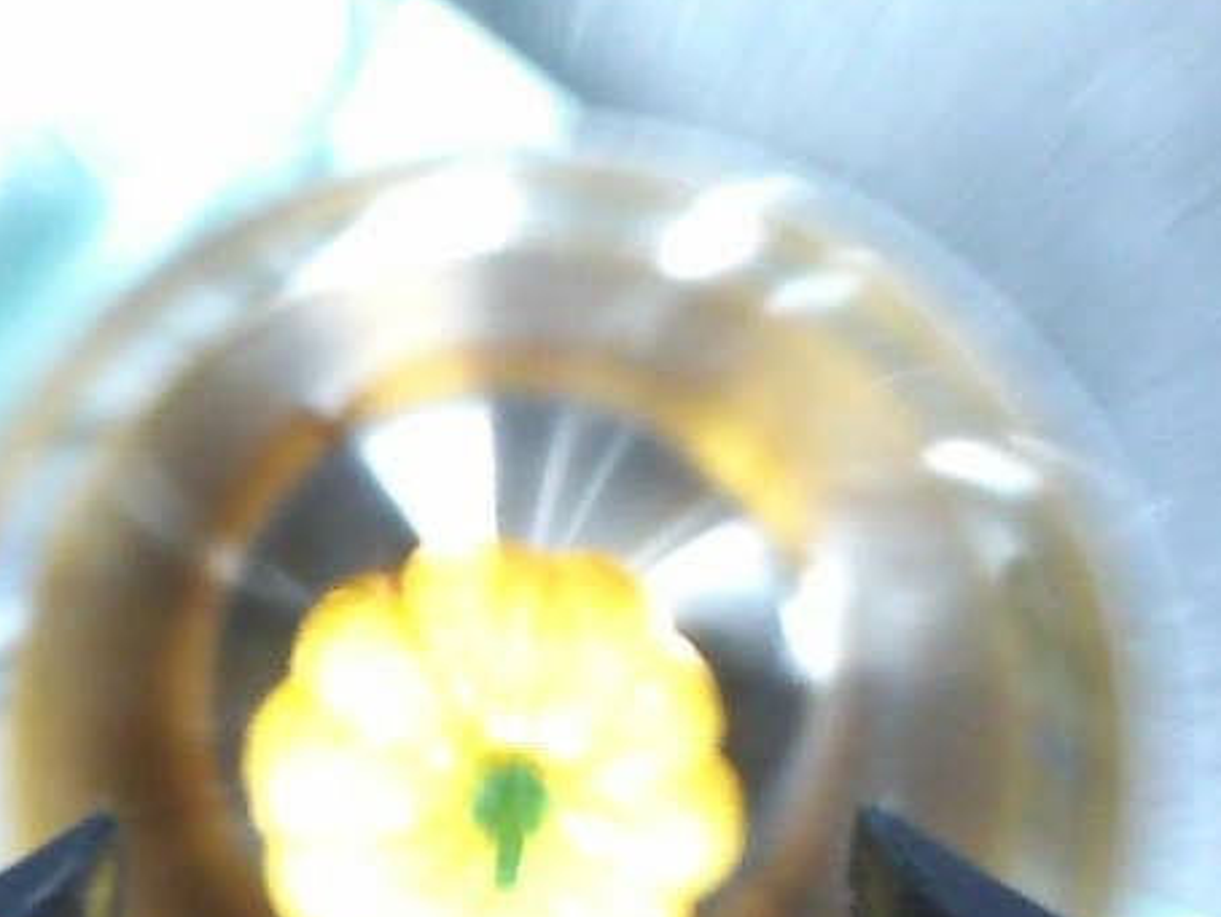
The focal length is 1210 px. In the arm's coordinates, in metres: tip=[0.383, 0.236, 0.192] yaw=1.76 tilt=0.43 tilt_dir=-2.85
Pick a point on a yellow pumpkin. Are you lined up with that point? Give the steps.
Yellow pumpkin: at (490, 832)
Spot straight below the gripper: (505, 780)
Gap right in the picture ≈ -0.002 m
Gap up in the picture ≈ -0.008 m
Picture right, in the arm's axes = (cos(yaw), sin(yaw)) = (cos(1.76), sin(1.76)) = (-0.188, 0.982)
Picture up, in the arm's axes = (-sin(yaw), cos(yaw)) = (-0.982, -0.188)
Move = gap right × picture right + gap up × picture up = -0.002 × (-0.188, 0.982) + (-0.008) × (-0.982, -0.188) = (0.008, 0.000) m
Target = tip + move = (0.383, 0.236) + (0.008, 0.000) = (0.391, 0.236) m
Length of the move = √(0.008² + 0.000²) = 0.008 m
Lined up (within 0.02 m)? 0.008 < 0.02, so yes
